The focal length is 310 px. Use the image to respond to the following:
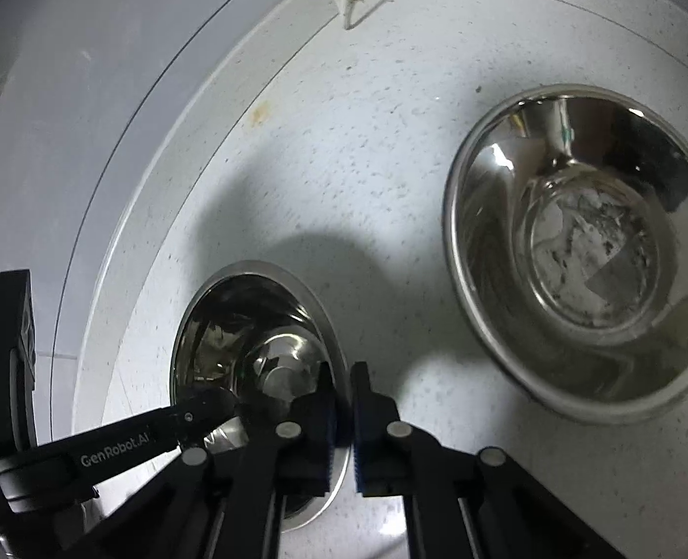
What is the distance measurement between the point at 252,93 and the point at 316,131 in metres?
0.123

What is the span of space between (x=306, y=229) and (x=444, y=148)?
0.358ft

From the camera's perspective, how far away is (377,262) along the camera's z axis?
0.587 feet

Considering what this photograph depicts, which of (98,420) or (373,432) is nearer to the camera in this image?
(373,432)

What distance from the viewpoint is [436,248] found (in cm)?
16.3

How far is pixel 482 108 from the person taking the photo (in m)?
0.165

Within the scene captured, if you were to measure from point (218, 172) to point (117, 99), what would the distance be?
143 millimetres

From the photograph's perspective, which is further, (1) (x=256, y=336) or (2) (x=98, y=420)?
(2) (x=98, y=420)

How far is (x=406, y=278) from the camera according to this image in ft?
0.549

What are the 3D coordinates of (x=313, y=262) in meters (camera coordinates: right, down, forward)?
(-0.020, -0.011, 0.202)

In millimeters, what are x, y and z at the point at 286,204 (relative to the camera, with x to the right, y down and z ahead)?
(-44, -58, 227)

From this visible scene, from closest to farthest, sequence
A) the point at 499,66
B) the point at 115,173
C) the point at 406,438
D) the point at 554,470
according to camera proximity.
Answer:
the point at 406,438
the point at 554,470
the point at 499,66
the point at 115,173

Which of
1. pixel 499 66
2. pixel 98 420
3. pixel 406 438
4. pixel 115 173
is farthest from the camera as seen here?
pixel 98 420

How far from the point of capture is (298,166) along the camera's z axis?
0.755ft

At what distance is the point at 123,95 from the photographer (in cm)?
19.6

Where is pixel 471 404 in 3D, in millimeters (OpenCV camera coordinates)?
(65, 63, 135)

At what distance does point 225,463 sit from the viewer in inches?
2.60

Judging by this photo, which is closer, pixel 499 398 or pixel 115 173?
pixel 499 398

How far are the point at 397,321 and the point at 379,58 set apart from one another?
0.227 meters

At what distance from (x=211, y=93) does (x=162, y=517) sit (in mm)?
341

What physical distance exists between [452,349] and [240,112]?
0.312 metres

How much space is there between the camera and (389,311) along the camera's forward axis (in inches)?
6.65

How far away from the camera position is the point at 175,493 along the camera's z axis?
49 mm
